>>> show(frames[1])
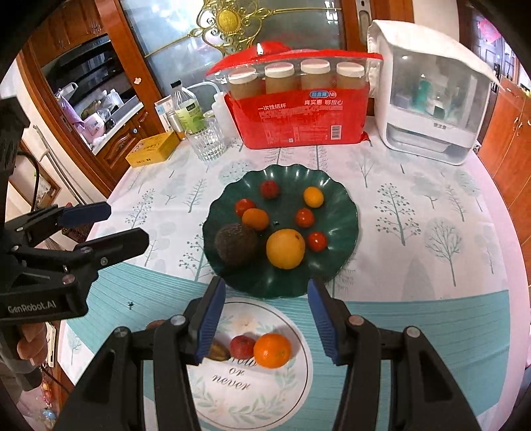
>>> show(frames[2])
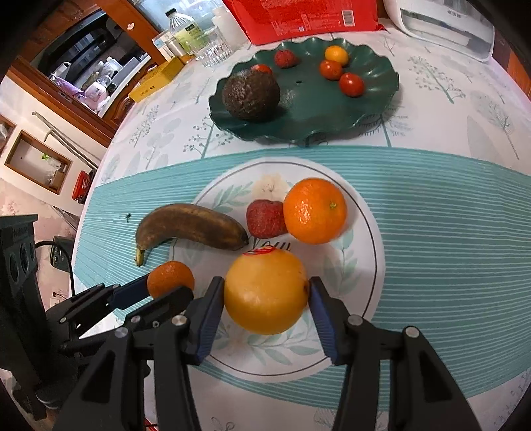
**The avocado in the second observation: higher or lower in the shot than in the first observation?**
higher

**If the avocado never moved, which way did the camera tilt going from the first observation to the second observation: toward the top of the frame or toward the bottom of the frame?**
toward the bottom of the frame

